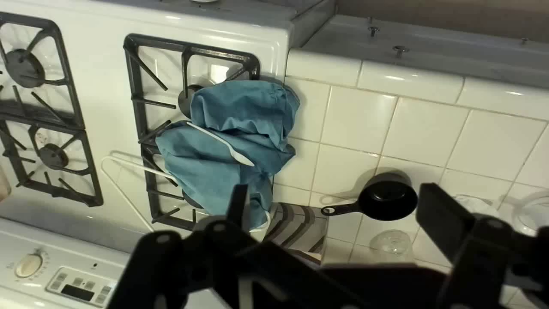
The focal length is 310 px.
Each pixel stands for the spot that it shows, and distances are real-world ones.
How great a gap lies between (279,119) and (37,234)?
26.42 inches

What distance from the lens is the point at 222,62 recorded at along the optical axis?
558mm

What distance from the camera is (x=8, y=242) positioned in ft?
2.426

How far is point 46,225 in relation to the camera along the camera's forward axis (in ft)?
2.839

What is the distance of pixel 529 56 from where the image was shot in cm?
60.2

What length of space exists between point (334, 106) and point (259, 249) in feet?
1.578

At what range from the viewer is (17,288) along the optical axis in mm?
669

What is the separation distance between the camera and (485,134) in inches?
19.93

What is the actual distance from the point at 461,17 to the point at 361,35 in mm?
446

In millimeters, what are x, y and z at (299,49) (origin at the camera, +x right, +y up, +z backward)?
(37, 180, -531)

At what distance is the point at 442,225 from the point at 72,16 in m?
0.702

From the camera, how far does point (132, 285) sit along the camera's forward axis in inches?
3.38

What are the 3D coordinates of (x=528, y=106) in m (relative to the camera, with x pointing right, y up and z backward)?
(0.376, 0.075, -0.472)

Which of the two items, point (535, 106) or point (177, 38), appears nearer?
point (535, 106)

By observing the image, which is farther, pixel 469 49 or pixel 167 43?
pixel 469 49

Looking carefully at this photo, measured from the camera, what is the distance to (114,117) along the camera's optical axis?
687mm
